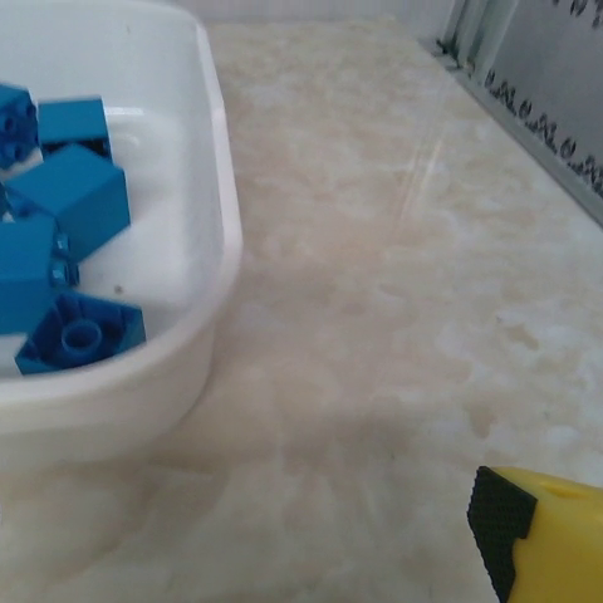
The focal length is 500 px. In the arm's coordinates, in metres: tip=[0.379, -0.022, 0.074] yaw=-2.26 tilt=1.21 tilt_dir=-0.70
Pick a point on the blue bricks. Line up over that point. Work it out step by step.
Blue bricks: pixel (21, 239)
Going straight down, the gripper lands at: (234, 584)
Offset right in the picture ≈ -0.077 m
Offset up in the picture ≈ 0.103 m
Picture right, in the arm's axes = (cos(yaw), sin(yaw)) = (cos(-2.26), sin(-2.26)) = (-0.636, -0.772)
Picture up, in the arm's axes = (-sin(yaw), cos(yaw)) = (0.772, -0.636)
Move = offset right × picture right + offset up × picture up = -0.077 × (-0.636, -0.772) + 0.103 × (0.772, -0.636) = (0.128, -0.006) m
Target = tip + move = (0.379, -0.022) + (0.128, -0.006) = (0.507, -0.028) m
Distance to move = √(0.128² + (-0.006)²) = 0.128 m
Lined up to begin with (within 0.02 m)? 0.128 ≥ 0.02, so no
